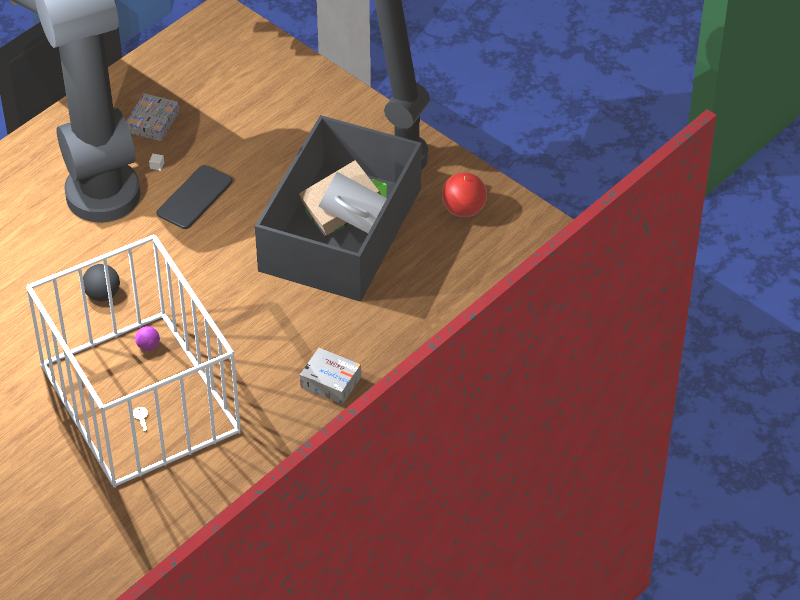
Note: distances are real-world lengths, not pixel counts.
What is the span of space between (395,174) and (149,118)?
489 millimetres

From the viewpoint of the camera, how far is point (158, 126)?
433.9 cm

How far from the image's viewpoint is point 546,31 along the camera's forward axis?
594.8cm

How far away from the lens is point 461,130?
224.77 inches

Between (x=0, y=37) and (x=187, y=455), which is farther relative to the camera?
(x=0, y=37)

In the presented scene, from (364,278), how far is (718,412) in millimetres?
1341

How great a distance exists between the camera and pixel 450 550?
3.905 m

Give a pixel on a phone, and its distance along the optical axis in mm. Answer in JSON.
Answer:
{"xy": [194, 196], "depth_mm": 4247}

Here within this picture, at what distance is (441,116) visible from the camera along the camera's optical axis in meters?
5.742

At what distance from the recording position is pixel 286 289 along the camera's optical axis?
410.7cm

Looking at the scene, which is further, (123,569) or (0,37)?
(0,37)

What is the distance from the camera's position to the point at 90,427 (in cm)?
390.2

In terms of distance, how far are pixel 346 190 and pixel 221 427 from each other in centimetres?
49.2

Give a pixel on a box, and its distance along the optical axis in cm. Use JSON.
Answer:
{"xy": [330, 375], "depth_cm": 393.0}

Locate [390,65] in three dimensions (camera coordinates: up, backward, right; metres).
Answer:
(0.421, -4.122, -0.017)

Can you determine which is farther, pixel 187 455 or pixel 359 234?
pixel 359 234

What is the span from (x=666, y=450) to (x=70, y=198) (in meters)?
1.244

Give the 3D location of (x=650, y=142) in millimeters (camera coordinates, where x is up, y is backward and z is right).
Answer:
(390, -5681, 620)

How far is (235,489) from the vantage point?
12.520 ft
